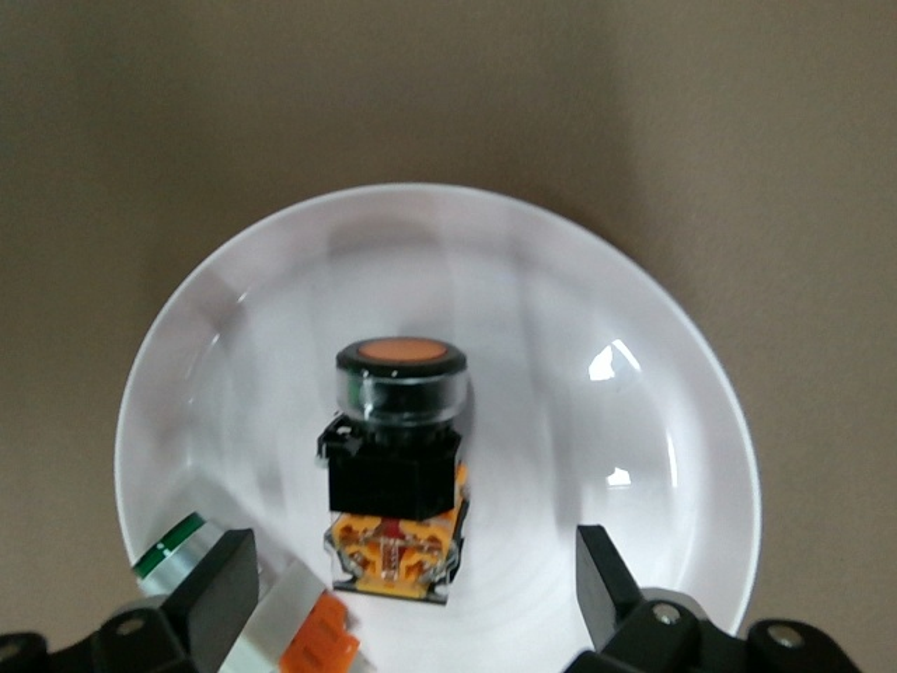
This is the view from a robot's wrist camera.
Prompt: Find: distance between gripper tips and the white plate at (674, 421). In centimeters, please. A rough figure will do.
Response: about 8 cm

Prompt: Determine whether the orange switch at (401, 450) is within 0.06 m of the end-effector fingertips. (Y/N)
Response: Y

